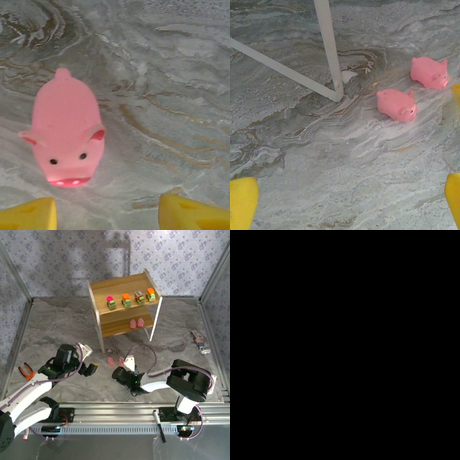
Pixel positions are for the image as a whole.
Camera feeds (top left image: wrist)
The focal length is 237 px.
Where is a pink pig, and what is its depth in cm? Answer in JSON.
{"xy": [67, 132], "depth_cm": 9.0}
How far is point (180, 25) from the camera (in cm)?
15.0
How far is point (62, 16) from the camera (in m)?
0.155
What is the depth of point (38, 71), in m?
0.135
